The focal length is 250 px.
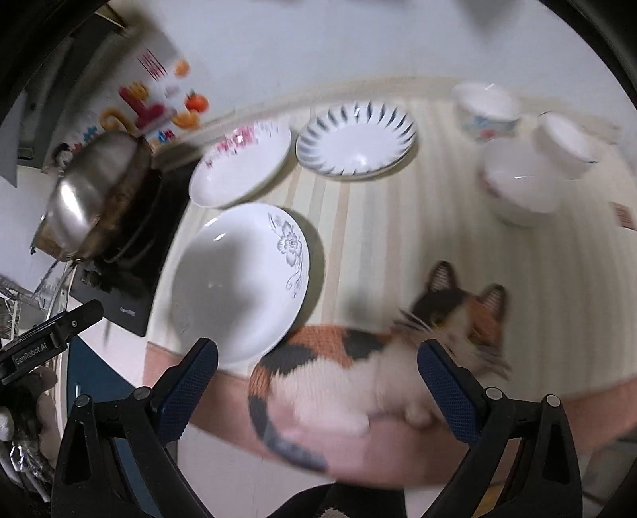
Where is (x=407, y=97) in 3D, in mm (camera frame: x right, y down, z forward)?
(161, -317, 347)

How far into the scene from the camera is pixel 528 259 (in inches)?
7.99

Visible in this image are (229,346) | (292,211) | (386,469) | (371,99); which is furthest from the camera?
(371,99)

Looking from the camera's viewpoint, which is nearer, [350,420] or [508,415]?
[508,415]

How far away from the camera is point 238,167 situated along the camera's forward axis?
39.4 cm

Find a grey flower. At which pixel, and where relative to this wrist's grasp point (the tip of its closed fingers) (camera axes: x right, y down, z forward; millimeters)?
(243, 279), offset (-96, -27, 169)

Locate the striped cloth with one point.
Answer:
[397,223]

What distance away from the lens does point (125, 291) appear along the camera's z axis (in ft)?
1.258

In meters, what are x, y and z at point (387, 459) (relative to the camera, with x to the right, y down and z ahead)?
(0.066, 0.183, 0.182)

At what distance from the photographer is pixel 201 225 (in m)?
0.365

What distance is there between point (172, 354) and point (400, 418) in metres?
0.305

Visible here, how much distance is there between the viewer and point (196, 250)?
32.9 centimetres

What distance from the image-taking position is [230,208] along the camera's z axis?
361mm

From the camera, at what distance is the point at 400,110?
30.8cm

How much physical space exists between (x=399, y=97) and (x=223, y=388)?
1.766 ft

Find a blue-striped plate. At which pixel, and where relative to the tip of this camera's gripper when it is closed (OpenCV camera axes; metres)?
(355,138), offset (0.054, -0.239, 0.206)

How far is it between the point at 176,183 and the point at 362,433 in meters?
0.555

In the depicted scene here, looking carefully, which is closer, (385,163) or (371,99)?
(385,163)

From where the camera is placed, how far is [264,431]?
22.5 cm

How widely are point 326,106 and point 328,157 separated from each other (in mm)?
154

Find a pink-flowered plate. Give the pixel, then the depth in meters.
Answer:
[243, 163], 0.394 meters
